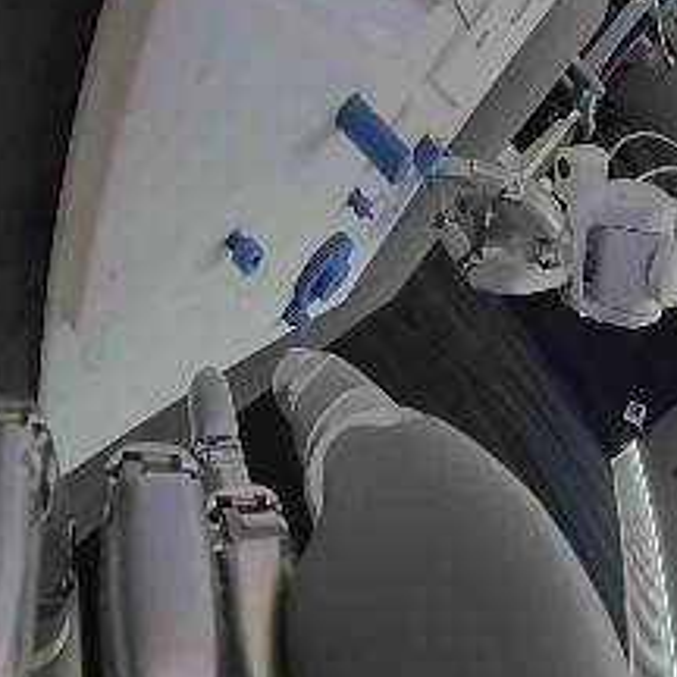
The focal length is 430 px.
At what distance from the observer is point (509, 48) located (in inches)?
12.96

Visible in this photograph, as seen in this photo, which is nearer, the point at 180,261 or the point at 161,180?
the point at 161,180

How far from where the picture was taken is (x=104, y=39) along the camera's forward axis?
9.2 centimetres

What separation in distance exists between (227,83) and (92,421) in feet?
0.521

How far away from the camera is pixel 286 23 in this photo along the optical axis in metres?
0.126

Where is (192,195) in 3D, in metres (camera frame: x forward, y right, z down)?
(0.143, -0.050, -0.042)

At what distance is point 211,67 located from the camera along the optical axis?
4.43 inches

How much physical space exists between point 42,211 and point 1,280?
0.023 meters

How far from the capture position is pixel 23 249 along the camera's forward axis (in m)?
0.115

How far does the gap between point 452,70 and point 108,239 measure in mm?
241

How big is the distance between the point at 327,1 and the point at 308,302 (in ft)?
0.748

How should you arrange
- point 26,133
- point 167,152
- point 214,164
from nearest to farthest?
1. point 26,133
2. point 167,152
3. point 214,164

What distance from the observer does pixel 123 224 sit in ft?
0.399

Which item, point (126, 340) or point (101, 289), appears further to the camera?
point (126, 340)

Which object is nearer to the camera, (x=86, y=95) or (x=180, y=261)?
(x=86, y=95)

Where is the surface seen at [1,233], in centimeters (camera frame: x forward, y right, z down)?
(10.4, -10.1, -3.1)

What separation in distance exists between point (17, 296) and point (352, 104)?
0.489 ft

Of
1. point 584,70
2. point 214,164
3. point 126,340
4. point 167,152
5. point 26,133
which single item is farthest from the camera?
point 584,70

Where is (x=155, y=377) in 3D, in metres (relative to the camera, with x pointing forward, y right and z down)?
(0.235, -0.108, 0.016)

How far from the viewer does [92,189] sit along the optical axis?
0.109 meters

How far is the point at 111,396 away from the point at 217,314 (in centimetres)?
7.7

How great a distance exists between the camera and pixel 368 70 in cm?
18.5

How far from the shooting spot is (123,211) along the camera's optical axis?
0.389ft
